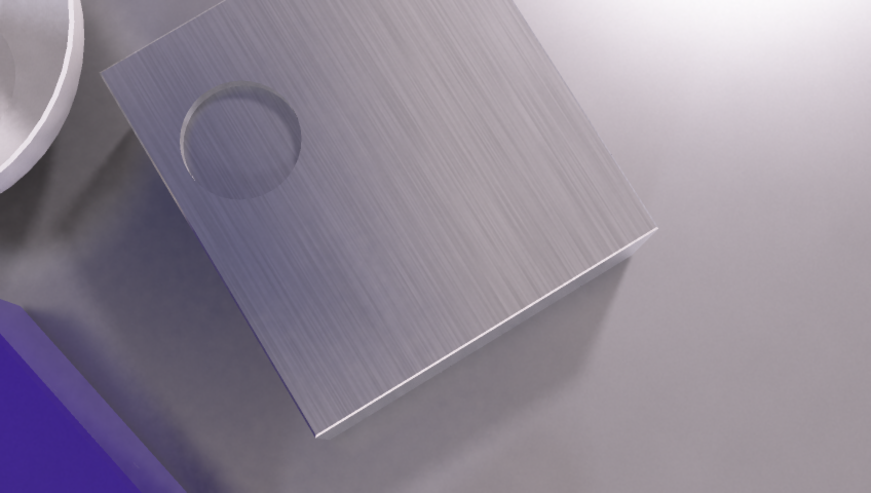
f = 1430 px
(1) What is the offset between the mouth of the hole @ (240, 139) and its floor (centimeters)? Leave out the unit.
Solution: 0.5
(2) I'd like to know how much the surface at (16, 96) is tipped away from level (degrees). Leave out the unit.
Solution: 36
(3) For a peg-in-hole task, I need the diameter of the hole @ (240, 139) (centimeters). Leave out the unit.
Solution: 3.1
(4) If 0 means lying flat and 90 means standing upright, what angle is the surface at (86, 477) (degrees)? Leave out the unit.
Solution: 0
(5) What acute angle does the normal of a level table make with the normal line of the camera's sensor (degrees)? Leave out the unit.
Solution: 8
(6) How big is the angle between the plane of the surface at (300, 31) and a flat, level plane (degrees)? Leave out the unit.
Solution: 0
